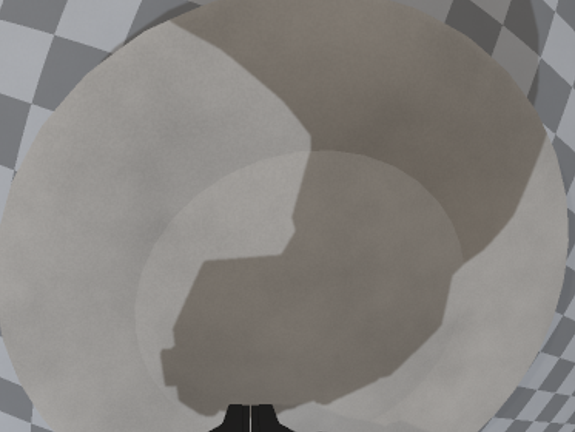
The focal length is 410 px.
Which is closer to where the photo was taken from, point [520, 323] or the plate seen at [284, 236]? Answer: The plate seen at [284, 236].
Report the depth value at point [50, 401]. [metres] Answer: 0.124 m.
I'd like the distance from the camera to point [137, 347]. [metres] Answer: 0.135 m.
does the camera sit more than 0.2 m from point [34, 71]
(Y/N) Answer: N.
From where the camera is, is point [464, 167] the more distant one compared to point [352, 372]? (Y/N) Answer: N.
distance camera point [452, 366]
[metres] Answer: 0.163 m.
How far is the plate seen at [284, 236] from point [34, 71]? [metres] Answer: 0.097 m.
